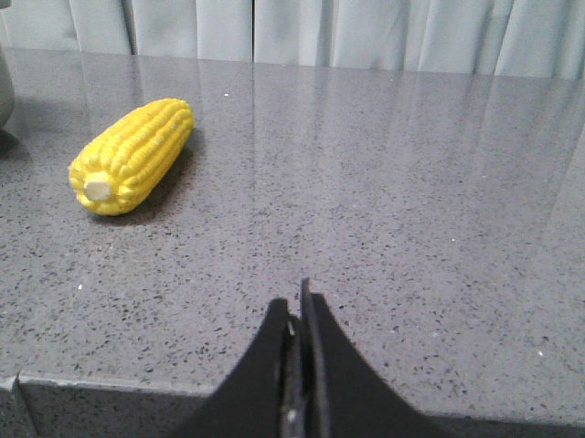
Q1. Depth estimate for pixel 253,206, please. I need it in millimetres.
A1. I'd say 318 millimetres.

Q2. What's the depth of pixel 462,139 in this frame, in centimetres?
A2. I'd estimate 46.1 centimetres.

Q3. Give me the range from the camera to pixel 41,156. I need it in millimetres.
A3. 376 millimetres from the camera.

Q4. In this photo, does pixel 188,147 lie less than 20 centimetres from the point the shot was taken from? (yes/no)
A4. No.

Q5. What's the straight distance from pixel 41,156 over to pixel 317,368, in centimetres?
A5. I'd say 37.1 centimetres.

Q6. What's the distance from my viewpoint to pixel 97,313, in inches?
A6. Approximately 8.6 inches.

